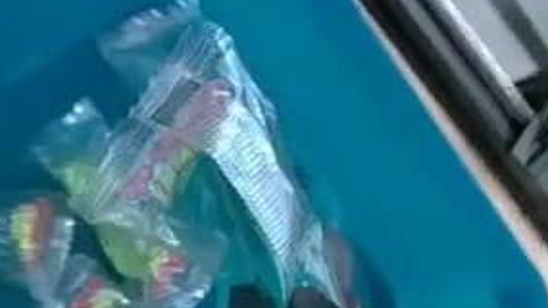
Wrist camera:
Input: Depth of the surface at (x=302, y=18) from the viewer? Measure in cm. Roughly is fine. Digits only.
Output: 22
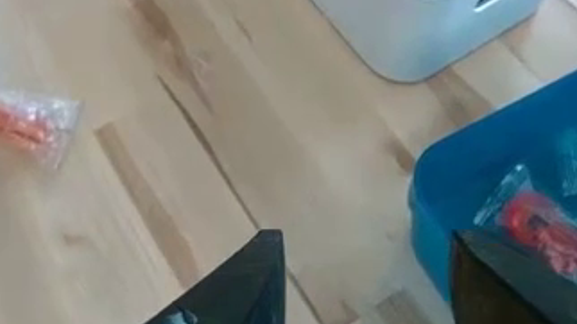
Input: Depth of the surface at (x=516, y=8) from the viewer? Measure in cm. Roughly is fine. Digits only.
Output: 31
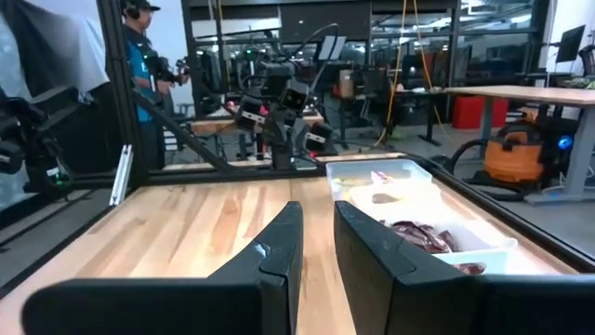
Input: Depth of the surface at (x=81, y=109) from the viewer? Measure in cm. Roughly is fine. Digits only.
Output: 86
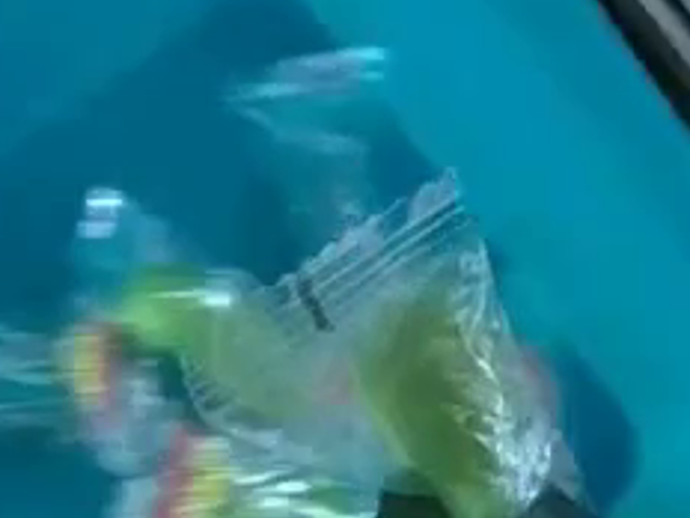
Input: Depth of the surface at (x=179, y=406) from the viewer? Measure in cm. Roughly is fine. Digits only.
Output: 21
